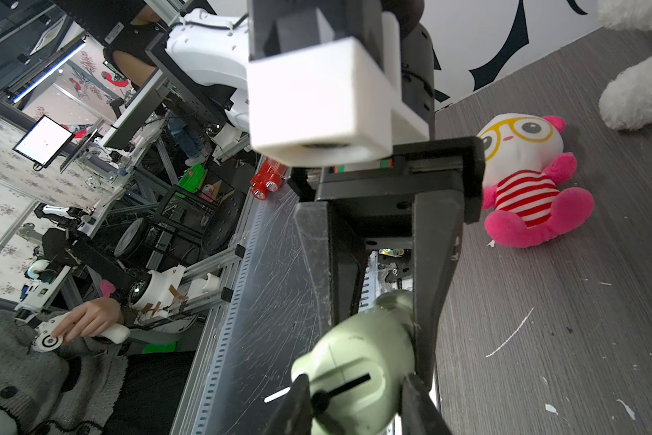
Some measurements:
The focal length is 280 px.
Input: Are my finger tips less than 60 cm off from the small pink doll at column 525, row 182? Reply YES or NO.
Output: YES
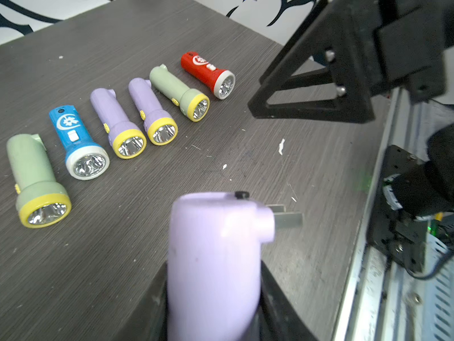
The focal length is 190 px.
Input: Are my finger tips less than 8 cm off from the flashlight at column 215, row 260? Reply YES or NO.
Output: YES
